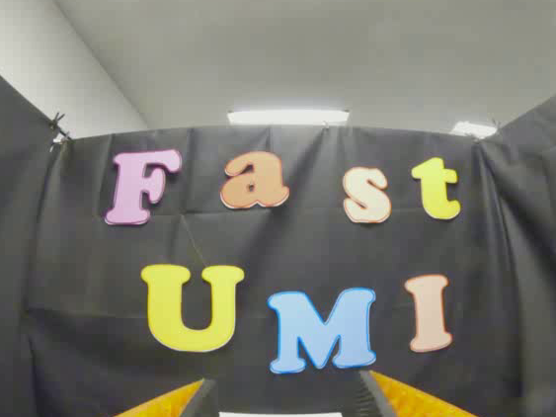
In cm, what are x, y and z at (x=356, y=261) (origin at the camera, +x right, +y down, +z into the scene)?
(30.3, 22.9, 117.6)

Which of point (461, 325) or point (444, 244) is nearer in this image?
point (461, 325)

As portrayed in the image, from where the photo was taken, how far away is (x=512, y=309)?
984 millimetres

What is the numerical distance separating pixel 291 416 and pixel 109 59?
11.410ft

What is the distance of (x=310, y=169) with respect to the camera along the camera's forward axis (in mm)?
1353

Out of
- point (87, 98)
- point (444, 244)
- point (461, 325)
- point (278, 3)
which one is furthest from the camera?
point (87, 98)

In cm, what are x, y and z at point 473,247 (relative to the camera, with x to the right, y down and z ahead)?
(87.0, 17.7, 120.0)

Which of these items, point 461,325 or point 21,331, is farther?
point 461,325

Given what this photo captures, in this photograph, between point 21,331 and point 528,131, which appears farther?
point 528,131

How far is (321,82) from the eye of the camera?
2.92 metres

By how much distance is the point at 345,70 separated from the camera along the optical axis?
8.913ft

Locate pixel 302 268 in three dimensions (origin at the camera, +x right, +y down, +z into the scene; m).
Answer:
(0.093, 0.253, 1.156)

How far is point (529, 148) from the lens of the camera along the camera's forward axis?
106.1cm

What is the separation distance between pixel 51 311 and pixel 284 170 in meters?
1.17

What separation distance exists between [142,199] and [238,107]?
250.0cm

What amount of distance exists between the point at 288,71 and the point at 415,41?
1.24 meters

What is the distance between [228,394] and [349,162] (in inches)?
46.99

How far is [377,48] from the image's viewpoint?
2368 millimetres

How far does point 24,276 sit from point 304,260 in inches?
45.38

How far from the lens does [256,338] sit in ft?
3.40

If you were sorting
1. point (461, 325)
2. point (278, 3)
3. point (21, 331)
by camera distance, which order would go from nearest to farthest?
point (21, 331), point (461, 325), point (278, 3)

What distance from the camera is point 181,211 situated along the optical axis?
1231 mm

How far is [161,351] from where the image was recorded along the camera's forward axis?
3.192 feet
